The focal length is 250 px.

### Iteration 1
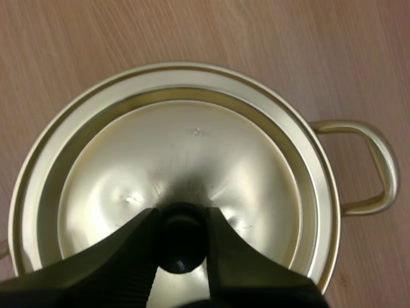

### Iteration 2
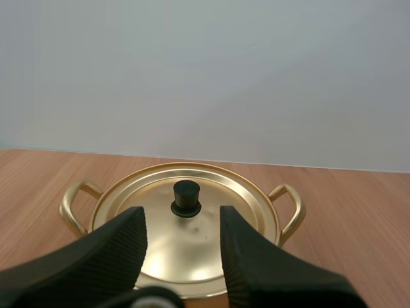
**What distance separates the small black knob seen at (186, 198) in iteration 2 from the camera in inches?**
The small black knob seen at (186, 198) in iteration 2 sits about 8.4 in away.

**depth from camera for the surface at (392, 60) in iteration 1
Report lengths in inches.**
It's roughly 8.9 in from the lens.

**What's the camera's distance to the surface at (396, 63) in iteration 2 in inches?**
It's about 14.8 in away.

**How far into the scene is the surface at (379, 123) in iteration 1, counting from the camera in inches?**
It's 8.9 in away.

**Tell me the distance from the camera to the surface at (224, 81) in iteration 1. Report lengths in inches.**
Roughly 5.3 in from the viewpoint.

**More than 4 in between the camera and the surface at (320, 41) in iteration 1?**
yep

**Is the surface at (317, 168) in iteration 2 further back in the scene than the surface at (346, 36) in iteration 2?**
yep

